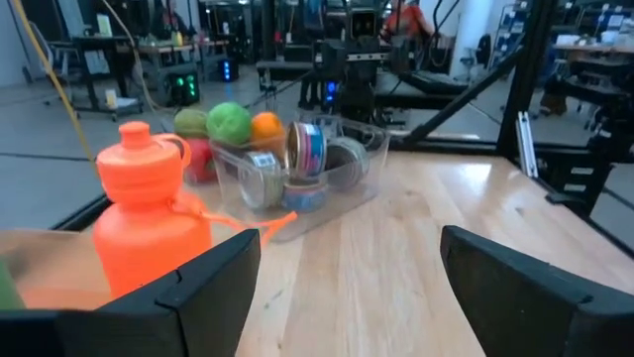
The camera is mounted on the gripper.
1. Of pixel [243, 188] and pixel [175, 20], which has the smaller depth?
Pixel [243, 188].
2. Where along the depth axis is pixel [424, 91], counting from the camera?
About 110.7 cm.
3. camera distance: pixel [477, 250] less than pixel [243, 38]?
Yes.
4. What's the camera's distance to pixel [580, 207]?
About 52.2 cm.
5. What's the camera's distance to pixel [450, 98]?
About 108.4 cm.
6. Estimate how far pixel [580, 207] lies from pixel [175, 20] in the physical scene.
About 527.3 cm.
